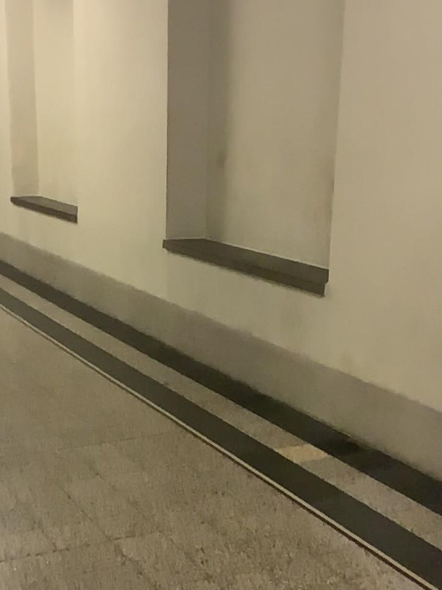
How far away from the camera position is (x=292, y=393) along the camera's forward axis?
16.5 feet

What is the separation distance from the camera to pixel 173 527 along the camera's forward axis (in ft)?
11.7

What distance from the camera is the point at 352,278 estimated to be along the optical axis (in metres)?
4.66

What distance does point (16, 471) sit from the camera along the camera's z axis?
4.04 meters

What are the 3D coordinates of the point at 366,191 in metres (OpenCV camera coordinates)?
(0.64, -0.46, 4.49)

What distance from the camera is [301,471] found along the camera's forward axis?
4204 millimetres

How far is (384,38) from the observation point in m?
4.30

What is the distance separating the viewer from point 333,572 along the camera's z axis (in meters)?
3.25

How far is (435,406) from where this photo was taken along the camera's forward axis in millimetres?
4191

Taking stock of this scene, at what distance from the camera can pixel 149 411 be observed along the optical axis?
4946mm
